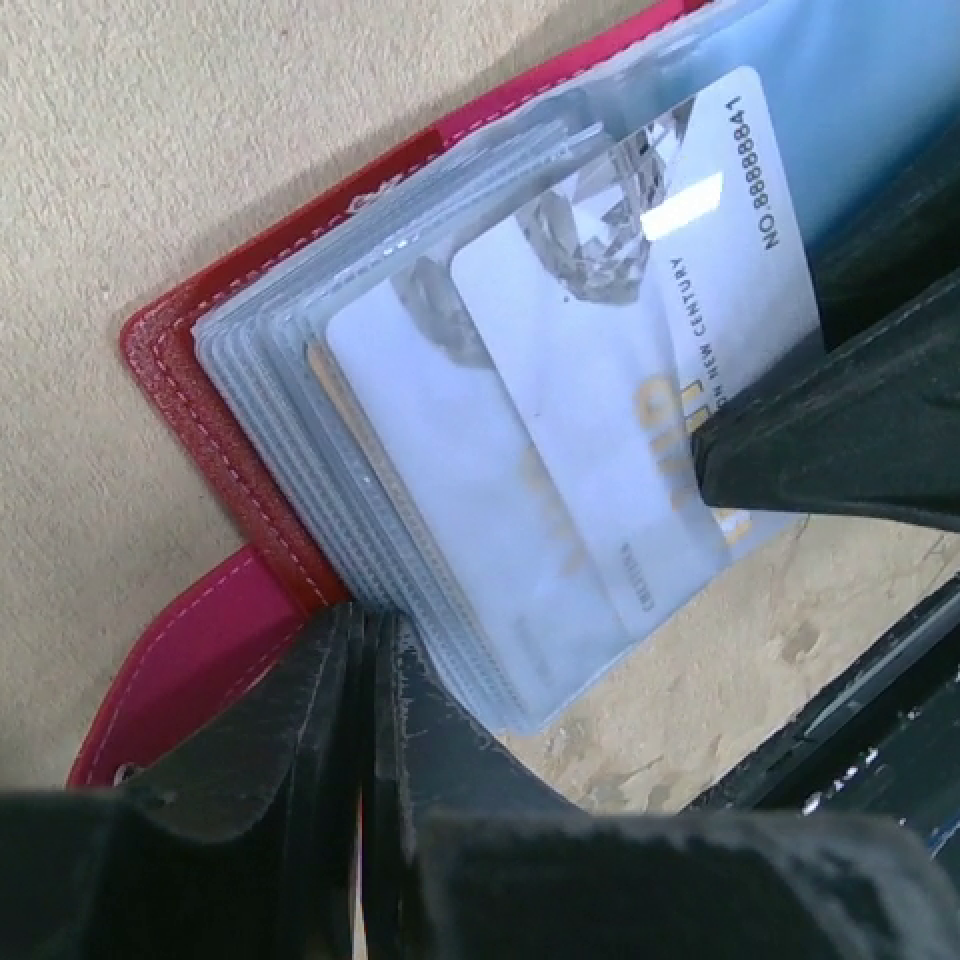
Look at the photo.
Looking down from my wrist, is the red card holder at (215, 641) off to my left?
1. Yes 2. No
1.
